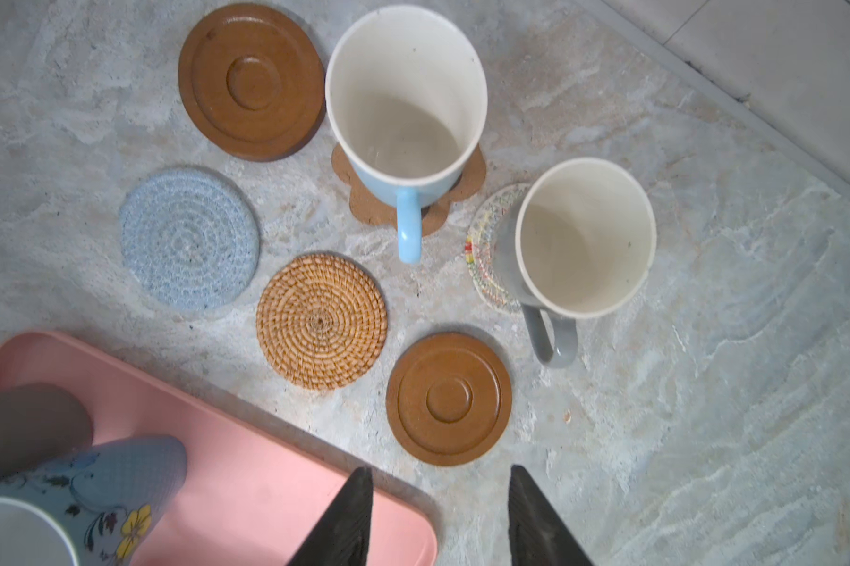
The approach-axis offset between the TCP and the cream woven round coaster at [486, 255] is 20.1cm.
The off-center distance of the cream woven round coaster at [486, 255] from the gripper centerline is 4.9cm right.
